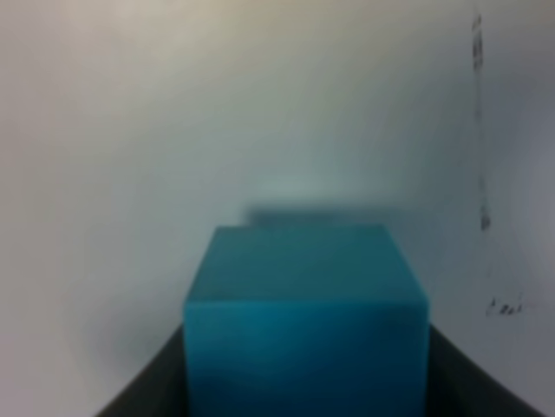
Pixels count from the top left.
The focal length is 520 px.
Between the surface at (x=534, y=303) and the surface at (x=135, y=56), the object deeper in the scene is the surface at (x=534, y=303).
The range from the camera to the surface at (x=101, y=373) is 108mm.
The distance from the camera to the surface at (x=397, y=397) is 97mm.
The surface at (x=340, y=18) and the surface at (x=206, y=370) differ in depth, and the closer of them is the surface at (x=206, y=370).
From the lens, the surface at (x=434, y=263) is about 157mm away.
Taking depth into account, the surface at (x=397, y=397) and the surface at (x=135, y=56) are 101mm apart.
